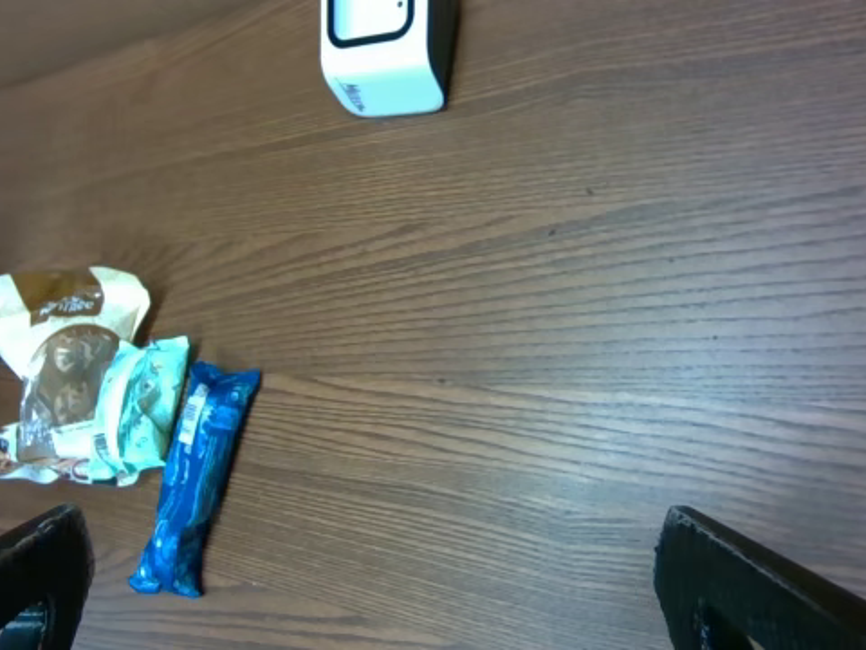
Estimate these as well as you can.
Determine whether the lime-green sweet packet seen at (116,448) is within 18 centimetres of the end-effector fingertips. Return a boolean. False
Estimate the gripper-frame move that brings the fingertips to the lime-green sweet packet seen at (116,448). Left: 21.1 centimetres, down: 22.3 centimetres and forward: 32.0 centimetres
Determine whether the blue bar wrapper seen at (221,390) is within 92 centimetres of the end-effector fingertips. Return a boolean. True
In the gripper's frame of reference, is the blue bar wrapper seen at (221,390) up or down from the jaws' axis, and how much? Down: 17.4 centimetres
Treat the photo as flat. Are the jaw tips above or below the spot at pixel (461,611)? Above
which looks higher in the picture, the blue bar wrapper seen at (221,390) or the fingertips The blue bar wrapper seen at (221,390)
